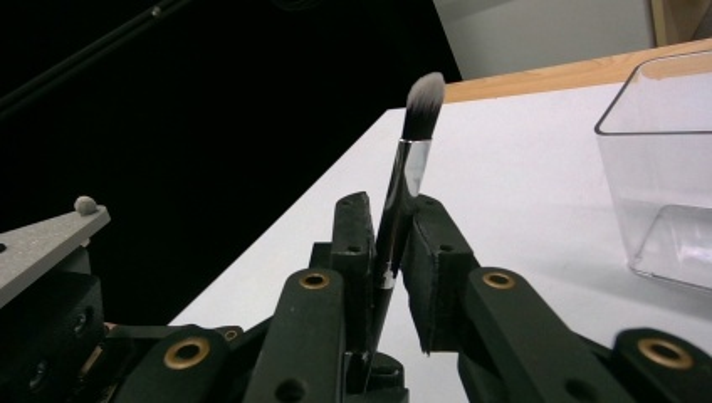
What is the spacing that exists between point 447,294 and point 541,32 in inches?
62.28

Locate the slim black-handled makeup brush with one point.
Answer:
(403, 178)

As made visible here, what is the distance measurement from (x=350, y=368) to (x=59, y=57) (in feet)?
3.837

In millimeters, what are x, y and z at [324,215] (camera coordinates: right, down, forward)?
(-36, 17, 454)

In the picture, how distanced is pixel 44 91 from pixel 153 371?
116.8 cm

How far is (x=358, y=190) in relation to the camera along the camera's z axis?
1.503 ft

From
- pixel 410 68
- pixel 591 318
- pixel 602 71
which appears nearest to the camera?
pixel 591 318

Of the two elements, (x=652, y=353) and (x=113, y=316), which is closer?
(x=652, y=353)

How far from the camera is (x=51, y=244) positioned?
0.106 m

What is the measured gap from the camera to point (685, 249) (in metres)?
0.175

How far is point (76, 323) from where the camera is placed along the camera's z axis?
0.116 metres

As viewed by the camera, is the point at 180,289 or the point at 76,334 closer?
the point at 76,334

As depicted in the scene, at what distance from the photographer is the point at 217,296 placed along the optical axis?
439 millimetres

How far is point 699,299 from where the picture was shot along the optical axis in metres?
0.183

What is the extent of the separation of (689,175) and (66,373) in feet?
0.788

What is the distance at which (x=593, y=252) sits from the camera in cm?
23.1

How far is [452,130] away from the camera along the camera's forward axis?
44.8 cm

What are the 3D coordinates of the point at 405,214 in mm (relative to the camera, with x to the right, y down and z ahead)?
(12, 3, 85)
